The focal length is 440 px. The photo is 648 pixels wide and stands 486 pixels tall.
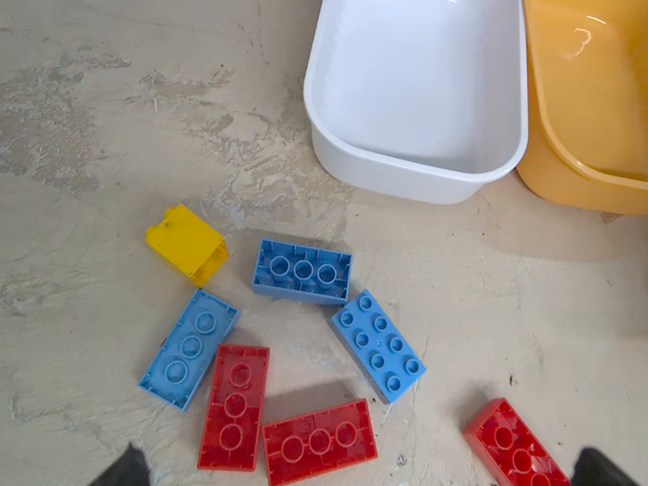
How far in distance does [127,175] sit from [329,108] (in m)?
0.163

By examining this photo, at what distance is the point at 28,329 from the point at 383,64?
327mm

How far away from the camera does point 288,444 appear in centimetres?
26.7

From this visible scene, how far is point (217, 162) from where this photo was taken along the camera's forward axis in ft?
1.133

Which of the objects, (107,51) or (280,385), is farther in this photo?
(107,51)

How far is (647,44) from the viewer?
1.290ft

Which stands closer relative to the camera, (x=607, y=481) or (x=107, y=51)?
(x=607, y=481)

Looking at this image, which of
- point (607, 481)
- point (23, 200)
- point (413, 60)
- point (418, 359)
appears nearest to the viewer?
point (607, 481)

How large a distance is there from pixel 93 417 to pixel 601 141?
0.445m

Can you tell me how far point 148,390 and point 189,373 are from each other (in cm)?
2.3

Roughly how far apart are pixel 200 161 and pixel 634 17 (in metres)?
0.441

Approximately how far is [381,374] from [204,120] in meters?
0.228

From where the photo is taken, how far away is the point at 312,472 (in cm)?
25.9

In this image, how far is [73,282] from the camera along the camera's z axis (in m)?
0.307

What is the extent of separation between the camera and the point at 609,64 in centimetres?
41.3

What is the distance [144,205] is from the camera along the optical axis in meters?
0.329

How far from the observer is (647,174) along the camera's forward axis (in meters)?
0.372

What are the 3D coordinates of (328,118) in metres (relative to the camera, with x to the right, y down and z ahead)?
(0.005, -0.098, 0.362)

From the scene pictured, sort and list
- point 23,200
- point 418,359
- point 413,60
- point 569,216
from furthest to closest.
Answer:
1. point 413,60
2. point 569,216
3. point 23,200
4. point 418,359

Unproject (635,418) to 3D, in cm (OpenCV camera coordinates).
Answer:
(22.5, 11.8, 30.3)

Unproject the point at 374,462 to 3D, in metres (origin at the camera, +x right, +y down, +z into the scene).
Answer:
(0.033, 0.130, 0.284)

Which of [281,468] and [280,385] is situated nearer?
[281,468]

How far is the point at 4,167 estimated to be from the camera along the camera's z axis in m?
0.330
